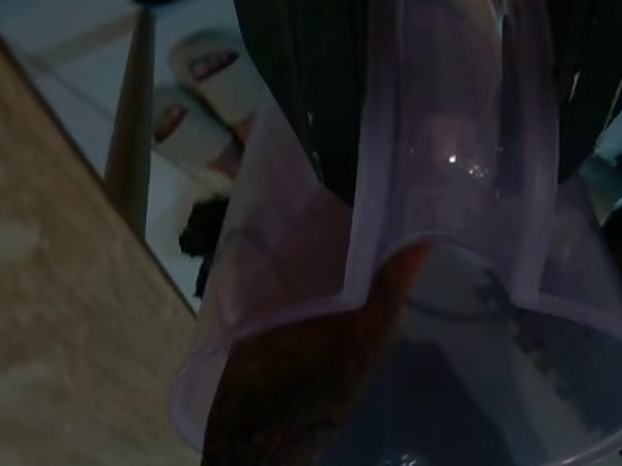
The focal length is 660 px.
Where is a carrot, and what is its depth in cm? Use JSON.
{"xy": [295, 396], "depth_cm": 9.3}
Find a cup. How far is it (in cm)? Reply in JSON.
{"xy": [428, 363], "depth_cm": 15.9}
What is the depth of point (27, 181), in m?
0.184
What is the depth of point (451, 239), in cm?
8.5
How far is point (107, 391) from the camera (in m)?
0.313
